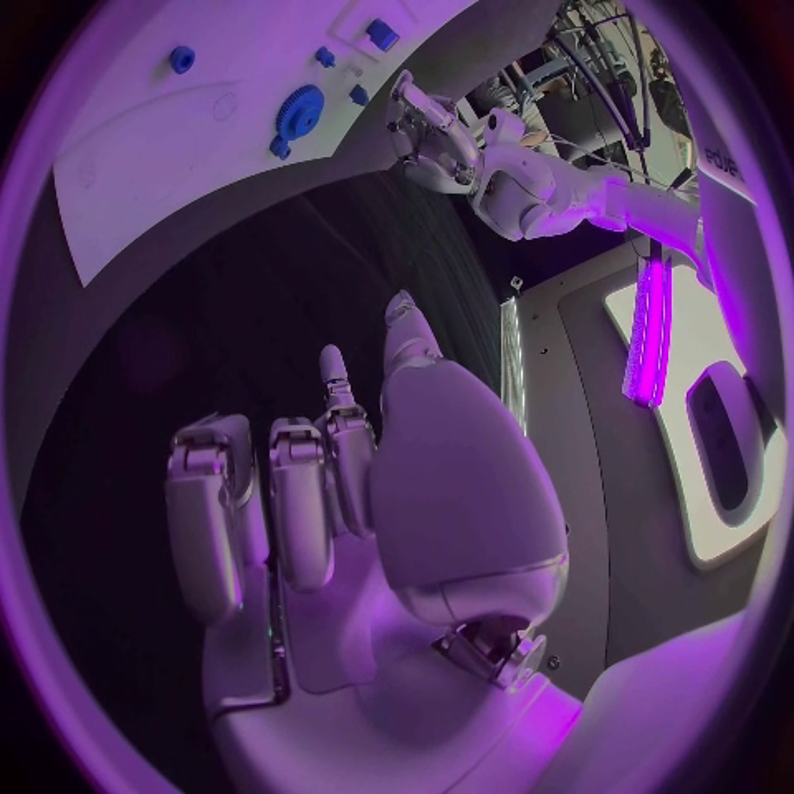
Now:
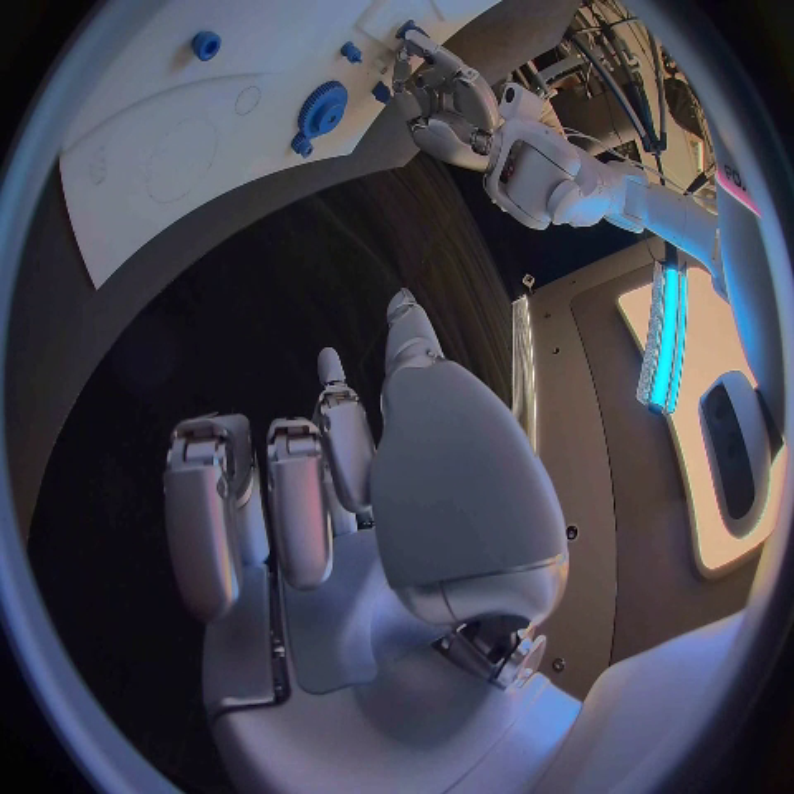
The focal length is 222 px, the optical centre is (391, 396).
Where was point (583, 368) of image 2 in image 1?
[571, 367]
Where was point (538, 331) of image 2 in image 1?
[526, 333]
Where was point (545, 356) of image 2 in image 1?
[533, 357]
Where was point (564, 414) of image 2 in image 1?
[553, 413]
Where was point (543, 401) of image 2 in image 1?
[532, 401]
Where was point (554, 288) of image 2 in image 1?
[542, 290]
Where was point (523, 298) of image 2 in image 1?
[511, 300]
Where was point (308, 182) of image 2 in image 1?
[291, 184]
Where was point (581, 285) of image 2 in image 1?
[568, 286]
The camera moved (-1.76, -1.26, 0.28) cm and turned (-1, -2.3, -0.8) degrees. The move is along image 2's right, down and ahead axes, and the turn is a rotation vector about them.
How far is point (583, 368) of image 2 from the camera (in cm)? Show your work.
Same point in image 1: (571, 367)
Lens distortion: too large to triangulate
Depth by eye ≈ 147.1 cm
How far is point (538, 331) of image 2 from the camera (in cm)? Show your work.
Same point in image 1: (526, 333)
Lens distortion: too large to triangulate
Depth by eye ≈ 215.0 cm
